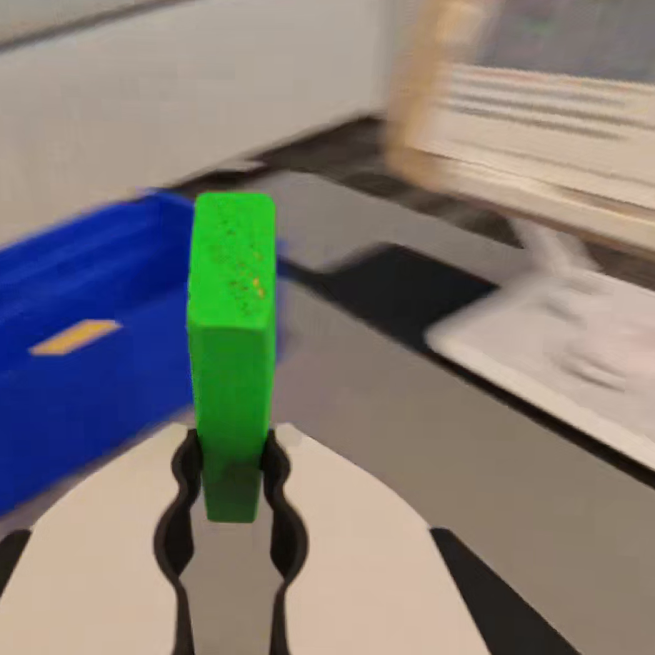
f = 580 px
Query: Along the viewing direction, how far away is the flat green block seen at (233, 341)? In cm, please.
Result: roughly 9.3 centimeters
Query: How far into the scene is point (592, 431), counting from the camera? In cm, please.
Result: roughly 38.7 centimeters
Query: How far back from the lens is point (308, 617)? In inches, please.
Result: roughly 2.9 inches
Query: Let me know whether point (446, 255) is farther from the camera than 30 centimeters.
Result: yes
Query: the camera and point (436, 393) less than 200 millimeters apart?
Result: no
